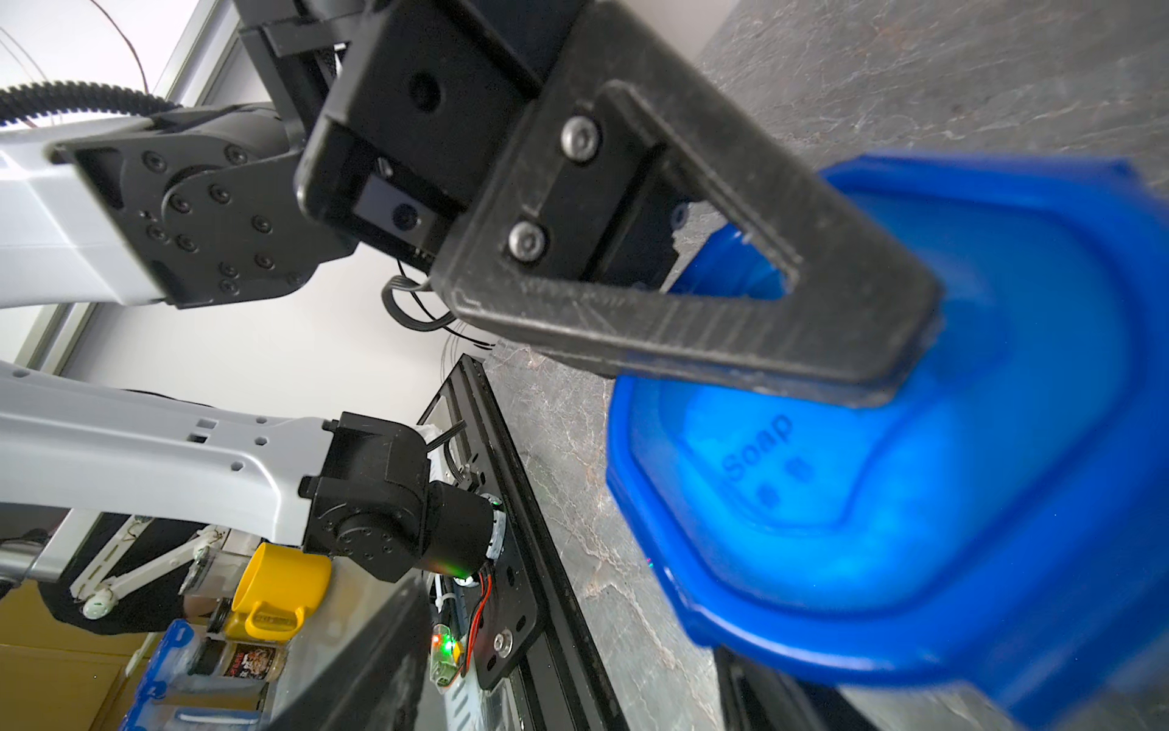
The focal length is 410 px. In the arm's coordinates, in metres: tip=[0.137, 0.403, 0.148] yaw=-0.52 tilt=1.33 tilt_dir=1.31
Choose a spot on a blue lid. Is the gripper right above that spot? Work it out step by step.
Blue lid: at (1025, 460)
Spot straight below the gripper: (823, 675)
Error right in the image: about 0.081 m
Error up in the image: about -0.004 m
Image right, in the arm's axes = (cos(yaw), sin(yaw)) = (cos(-0.52), sin(-0.52)) = (0.868, -0.497)
Image up, in the arm's axes = (-sin(yaw), cos(yaw)) = (0.497, 0.868)
Move = error right * image right + error up * image up = 0.081 * (0.868, -0.497) + (-0.004) * (0.497, 0.868) = (0.068, -0.044) m
New position = tip + move = (0.137, 0.403) + (0.068, -0.044) = (0.205, 0.359) m
Distance to move = sqrt(0.068^2 + (-0.044)^2) = 0.081 m
Lined up (within 0.02 m)? 0.081 >= 0.02, so no
